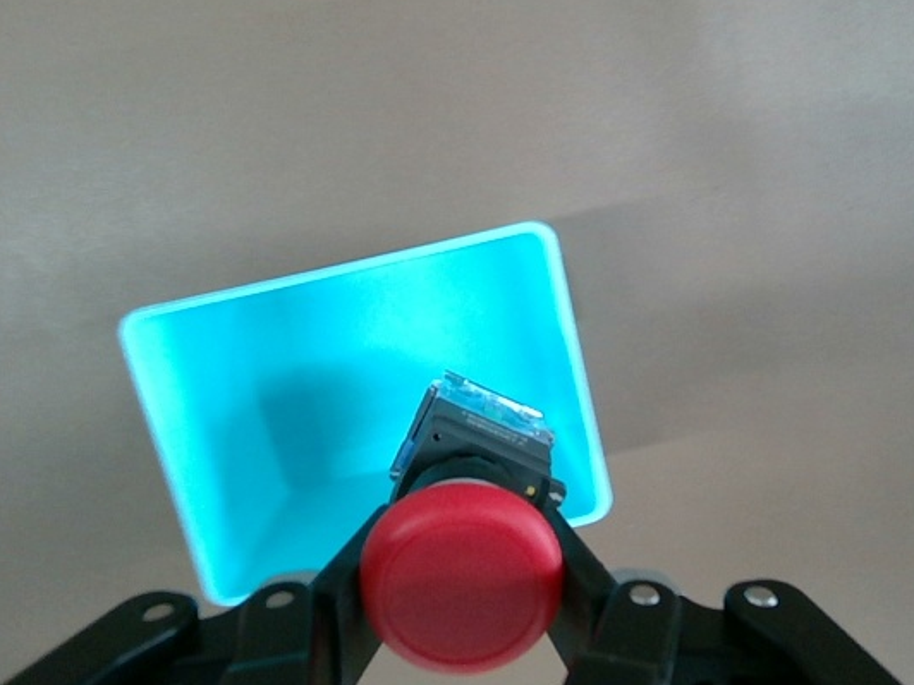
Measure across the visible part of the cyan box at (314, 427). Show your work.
Actual size ≈ 14.5 cm
Edge pixels: (161, 462), (583, 367)
Size in the image = √((583 - 161)² + (462 - 367)²) = 433 px
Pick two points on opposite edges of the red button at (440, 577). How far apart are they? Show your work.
Actual size ≈ 3.9 cm
Edge pixels: (359, 577), (564, 577)
Size in the image = 564 - 359 = 205 px
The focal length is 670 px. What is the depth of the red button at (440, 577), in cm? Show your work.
Distance from the camera = focal length · actual size / size in the image = 670 · 3.9 / 205 = 12.7 cm
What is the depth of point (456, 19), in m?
0.273
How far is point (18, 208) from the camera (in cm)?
27.6
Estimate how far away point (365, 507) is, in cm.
28.0
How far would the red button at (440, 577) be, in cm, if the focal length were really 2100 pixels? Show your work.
Distance from the camera = focal length · actual size / size in the image = 2100 · 3.9 / 205 = 40.0 cm
